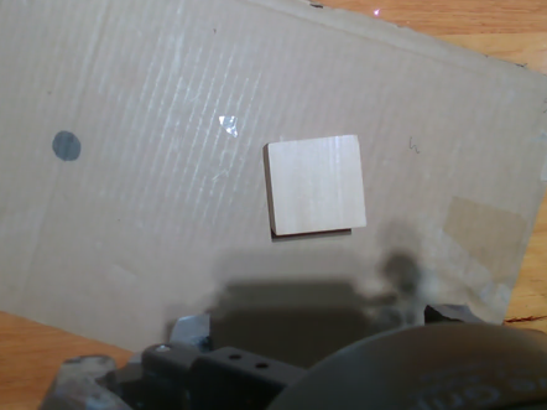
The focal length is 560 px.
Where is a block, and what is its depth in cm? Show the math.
Location: (312, 166)
Endpoints: (267, 190), (361, 180)
Size in the image = sqrt((361 - 267)^2 + (190 - 180)^2) = 95 px
Actual size: about 6.0 cm
Depth = focal length * actual size / size in the image = 560 * 6.0 / 95 = 35.4 cm
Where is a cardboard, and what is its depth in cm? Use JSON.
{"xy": [177, 63], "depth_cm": 41.8}
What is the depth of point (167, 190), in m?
0.420
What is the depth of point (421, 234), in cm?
41.8
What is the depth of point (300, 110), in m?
0.418
